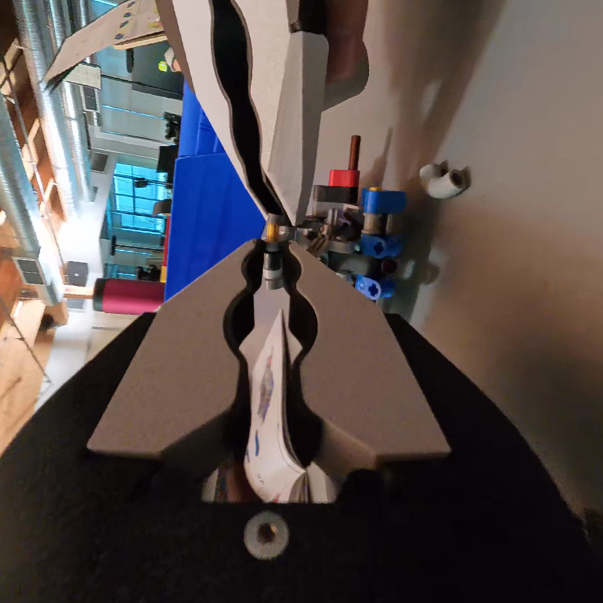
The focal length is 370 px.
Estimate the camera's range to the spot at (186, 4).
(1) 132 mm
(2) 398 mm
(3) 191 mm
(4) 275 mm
1
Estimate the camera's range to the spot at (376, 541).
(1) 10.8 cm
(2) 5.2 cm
2
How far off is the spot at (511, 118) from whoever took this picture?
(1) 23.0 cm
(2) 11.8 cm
2
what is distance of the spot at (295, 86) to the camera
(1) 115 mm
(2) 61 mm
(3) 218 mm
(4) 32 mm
1
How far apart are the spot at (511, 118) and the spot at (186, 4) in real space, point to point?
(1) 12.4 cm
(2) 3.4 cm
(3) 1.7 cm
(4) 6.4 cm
1
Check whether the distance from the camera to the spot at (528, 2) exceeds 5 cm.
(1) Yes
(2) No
1
